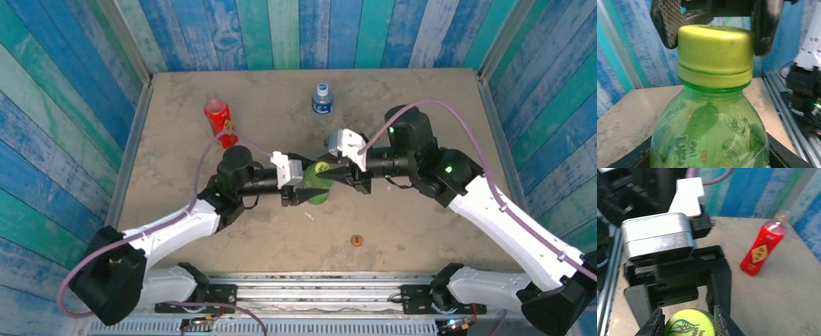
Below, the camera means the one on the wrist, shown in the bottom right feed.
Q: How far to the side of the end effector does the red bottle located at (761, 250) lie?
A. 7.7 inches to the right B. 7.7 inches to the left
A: A. 7.7 inches to the right
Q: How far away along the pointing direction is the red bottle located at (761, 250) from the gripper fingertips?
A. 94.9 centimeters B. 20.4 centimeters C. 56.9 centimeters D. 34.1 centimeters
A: D. 34.1 centimeters
